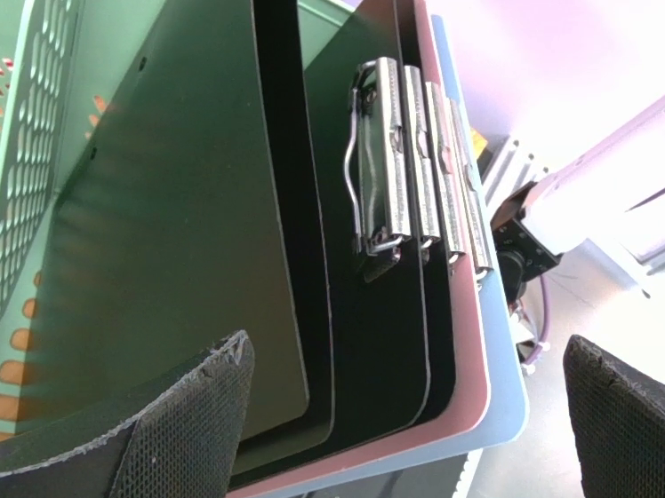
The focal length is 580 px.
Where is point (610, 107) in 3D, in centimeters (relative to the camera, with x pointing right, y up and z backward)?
(36.7, 18.8, -72.8)

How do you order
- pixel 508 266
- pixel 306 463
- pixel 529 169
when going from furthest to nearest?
pixel 529 169 > pixel 508 266 > pixel 306 463

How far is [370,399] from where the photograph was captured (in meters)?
0.20

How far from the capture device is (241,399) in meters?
0.14

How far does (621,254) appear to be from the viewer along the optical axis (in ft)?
2.69

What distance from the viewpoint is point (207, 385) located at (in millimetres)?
120

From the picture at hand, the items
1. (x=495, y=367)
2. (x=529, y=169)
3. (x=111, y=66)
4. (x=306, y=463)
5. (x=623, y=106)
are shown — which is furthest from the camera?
(x=529, y=169)

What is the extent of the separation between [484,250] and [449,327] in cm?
4.5

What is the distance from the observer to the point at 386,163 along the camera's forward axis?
0.22m

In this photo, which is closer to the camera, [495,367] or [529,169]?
[495,367]

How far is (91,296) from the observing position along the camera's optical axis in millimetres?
329

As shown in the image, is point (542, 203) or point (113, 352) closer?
point (113, 352)

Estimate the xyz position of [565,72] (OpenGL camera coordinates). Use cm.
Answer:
(30.4, 23.1, -72.8)

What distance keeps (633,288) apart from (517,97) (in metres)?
0.33

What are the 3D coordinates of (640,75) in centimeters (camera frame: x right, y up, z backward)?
(38.5, 21.8, -68.4)

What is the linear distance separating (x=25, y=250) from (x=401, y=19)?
1.033 ft

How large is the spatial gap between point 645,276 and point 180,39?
0.78 m

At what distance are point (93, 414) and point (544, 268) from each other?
0.48 metres

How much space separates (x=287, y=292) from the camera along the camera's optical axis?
0.17m

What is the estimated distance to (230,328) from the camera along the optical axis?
0.19 metres

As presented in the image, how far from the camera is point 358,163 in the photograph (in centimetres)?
24.4

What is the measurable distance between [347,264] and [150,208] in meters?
0.10

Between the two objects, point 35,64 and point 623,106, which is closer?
point 35,64
